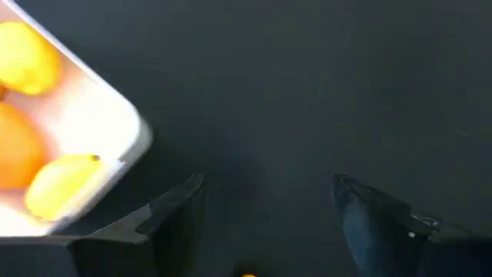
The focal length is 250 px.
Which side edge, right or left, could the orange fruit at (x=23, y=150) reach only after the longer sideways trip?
right

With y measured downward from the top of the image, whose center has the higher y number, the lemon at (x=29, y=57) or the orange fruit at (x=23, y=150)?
the orange fruit

